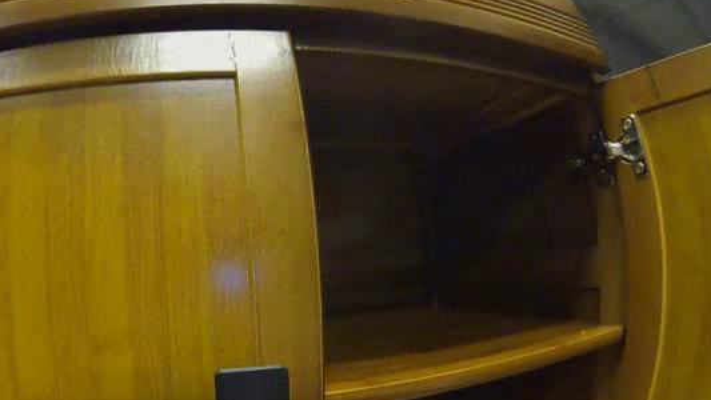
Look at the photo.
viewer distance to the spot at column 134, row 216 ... 18.1 cm.
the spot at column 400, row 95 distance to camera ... 35.1 cm.
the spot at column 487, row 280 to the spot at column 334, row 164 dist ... 25.6 cm.
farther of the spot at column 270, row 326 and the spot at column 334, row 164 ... The spot at column 334, row 164.
